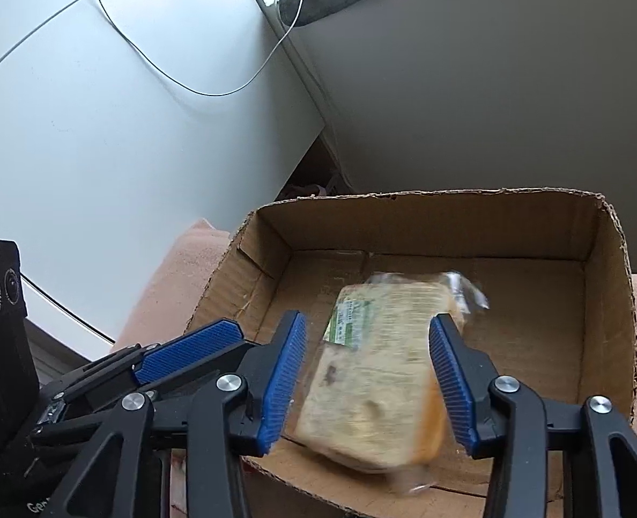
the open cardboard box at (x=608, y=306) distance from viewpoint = 0.117 metres
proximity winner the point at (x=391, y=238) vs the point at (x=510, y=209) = the point at (x=510, y=209)
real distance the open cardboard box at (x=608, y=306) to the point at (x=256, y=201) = 0.571 metres
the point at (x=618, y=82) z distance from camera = 0.311 metres
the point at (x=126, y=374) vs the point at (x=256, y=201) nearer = the point at (x=126, y=374)
